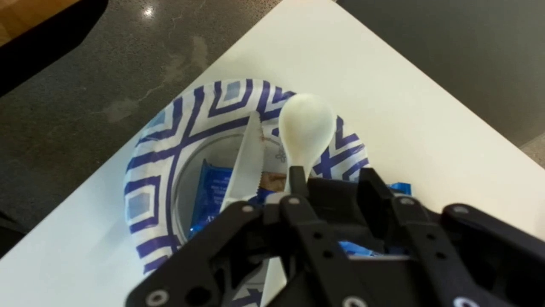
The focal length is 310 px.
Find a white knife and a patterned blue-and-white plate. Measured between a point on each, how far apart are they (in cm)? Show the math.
White knife: at (248, 163), depth ≈ 17.5 cm
Patterned blue-and-white plate: at (142, 204), depth ≈ 15.6 cm
Offset in the image plane ≈ 5.4 cm
Depth offset = 17.5 − 15.6 = 1.9 cm
Straight-line distance = √(offset in the image plane² + depth offset²) = √(5.4² + 1.9²) = 5.7 cm
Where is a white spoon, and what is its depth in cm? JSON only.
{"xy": [304, 124], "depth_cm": 20.3}
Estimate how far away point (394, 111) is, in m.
0.282
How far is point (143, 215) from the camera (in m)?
0.153
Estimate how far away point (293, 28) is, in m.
0.280
